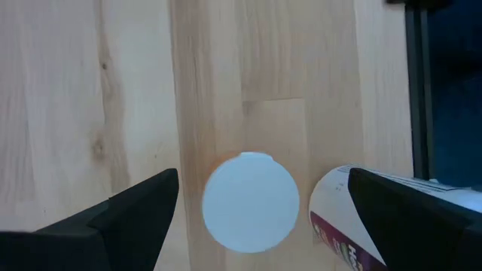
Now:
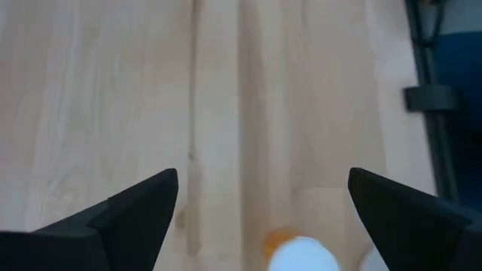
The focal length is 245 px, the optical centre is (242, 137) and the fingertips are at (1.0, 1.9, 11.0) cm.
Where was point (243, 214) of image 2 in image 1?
[182, 136]
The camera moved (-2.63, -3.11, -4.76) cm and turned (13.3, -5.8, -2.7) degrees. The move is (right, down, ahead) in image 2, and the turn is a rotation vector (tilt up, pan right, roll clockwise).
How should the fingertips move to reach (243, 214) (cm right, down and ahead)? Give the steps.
Same point in image 1: (182, 136)
Lens distortion: small
Corrected for the turn = (182, 136) rotated by (-13.3, 5.8, 2.7) degrees = (205, 191)
Shift in x = 205 − 243 = -38 px
Pixels from centre = 205 − 242 = -37 px
Depth = (focal length × move right − pixels from centre × move ahead) ÷ shift = (245 × (-2.63) − (-37) × (-4.76)) ÷ (-38) = (-644.35 − 176.12) ÷ (-38) = -820.47 ÷ (-38) = 21.6 cm
Right of the camera = (x − centre x) × depth ÷ focal length = (243 − 242) × 21.6 ÷ 245 = 0.1 cm
Down from the camera = (y − centre y) × depth ÷ focal length = (214 − 137) × 21.6 ÷ 245 = 6.8 cm
From the fingertips = (right, down, depth) − fingertips = (0.1, 6.8, 21.6) − (1.0, 1.9, 11.0) = (-0.9, 4.9, 10.6) cm
Between the fingers? no
